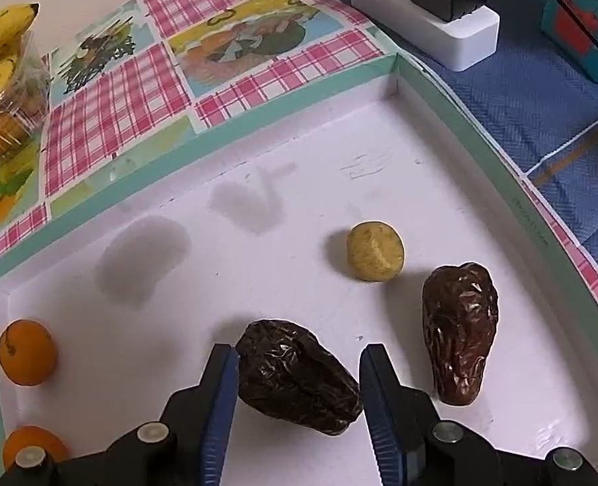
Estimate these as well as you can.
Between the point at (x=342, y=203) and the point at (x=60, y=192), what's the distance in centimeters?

The estimated distance from the point at (x=60, y=192) to the point at (x=342, y=203) is 19.0cm.

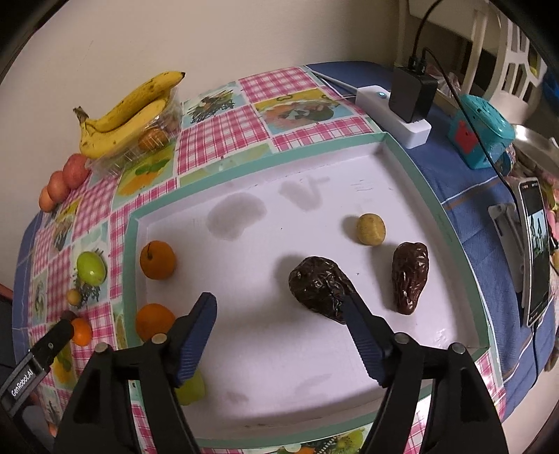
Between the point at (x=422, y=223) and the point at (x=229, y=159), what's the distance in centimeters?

The estimated distance from the point at (x=229, y=159) to the point at (x=422, y=223) is 21.6cm.

